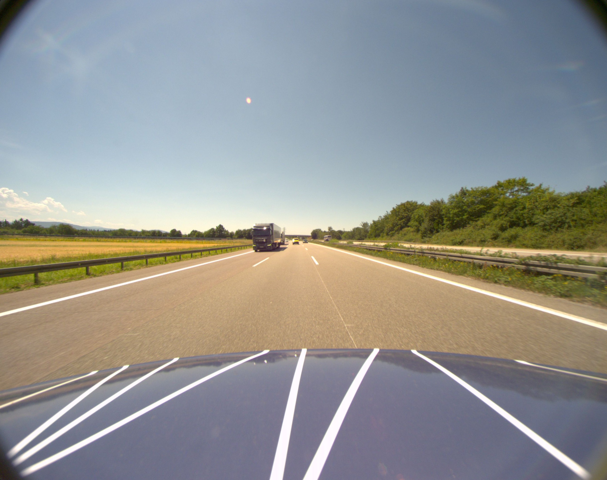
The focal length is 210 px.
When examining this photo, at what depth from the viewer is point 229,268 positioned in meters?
12.8

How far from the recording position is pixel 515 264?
23.6ft

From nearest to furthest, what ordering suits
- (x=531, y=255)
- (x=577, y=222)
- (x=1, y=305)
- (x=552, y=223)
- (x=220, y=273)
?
1. (x=1, y=305)
2. (x=220, y=273)
3. (x=531, y=255)
4. (x=577, y=222)
5. (x=552, y=223)

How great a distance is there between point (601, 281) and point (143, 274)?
16622 mm

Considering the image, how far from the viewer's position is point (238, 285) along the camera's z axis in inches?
312

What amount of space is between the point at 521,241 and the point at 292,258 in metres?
30.5

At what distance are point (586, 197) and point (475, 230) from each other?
12.4 m

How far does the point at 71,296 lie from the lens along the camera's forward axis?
22.7 feet

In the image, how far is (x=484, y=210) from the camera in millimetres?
40975

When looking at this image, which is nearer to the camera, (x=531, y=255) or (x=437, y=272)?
(x=437, y=272)

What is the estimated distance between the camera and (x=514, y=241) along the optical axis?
28.5 metres

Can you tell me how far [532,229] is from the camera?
1104 inches

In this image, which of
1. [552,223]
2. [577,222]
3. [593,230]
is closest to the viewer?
[593,230]

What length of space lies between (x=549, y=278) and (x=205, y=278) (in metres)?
12.3

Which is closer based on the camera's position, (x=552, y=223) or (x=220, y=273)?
(x=220, y=273)

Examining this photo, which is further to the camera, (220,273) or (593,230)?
(593,230)

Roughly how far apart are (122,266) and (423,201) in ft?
242

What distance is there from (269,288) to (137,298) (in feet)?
13.0

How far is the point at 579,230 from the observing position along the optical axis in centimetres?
2237

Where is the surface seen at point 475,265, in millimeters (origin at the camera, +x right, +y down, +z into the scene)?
(7182, 979, 8954)

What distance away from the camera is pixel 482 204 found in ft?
135

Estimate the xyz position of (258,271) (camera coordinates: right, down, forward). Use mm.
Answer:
(-2454, 1524, 11332)

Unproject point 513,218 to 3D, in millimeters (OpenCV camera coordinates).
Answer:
(30658, -3577, 31353)
